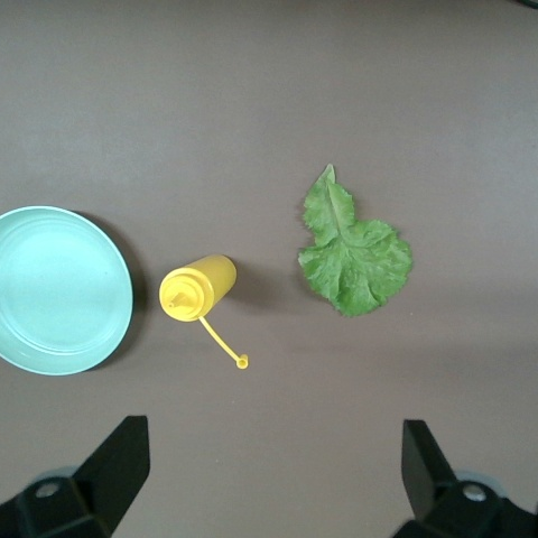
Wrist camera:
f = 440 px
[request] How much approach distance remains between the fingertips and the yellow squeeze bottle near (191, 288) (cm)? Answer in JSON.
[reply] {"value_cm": 20.4}
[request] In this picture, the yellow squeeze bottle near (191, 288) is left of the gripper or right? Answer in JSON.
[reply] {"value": "left"}
